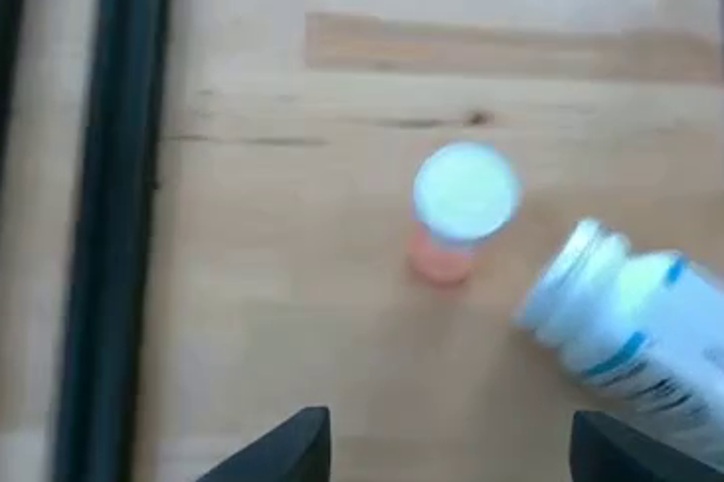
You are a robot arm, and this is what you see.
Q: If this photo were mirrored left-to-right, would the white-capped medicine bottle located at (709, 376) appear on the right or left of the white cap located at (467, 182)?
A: left
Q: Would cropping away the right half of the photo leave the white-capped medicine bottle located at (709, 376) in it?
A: no
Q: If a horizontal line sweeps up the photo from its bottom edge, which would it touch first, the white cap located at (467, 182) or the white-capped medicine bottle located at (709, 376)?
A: the white-capped medicine bottle
